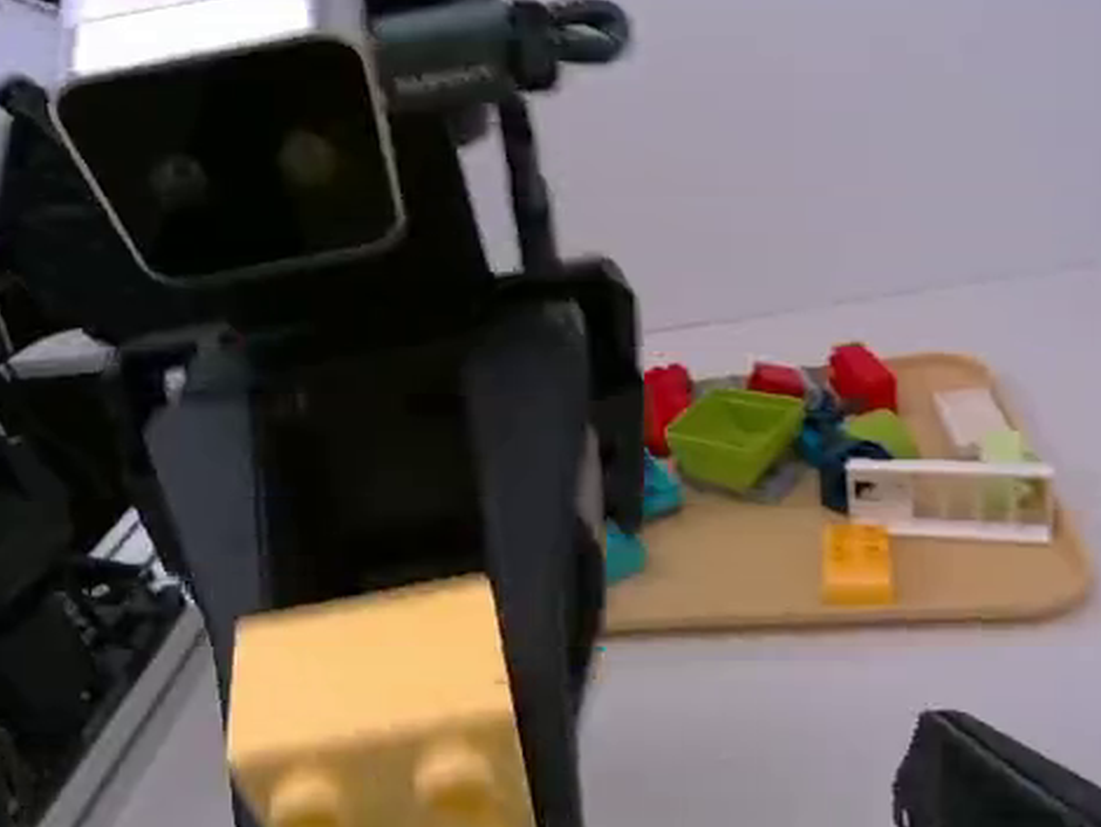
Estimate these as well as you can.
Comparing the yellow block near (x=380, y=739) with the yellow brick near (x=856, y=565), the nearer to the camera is the yellow block.
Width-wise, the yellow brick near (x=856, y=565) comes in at 0.033 m.
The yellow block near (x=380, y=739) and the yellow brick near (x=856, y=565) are 0.420 m apart.
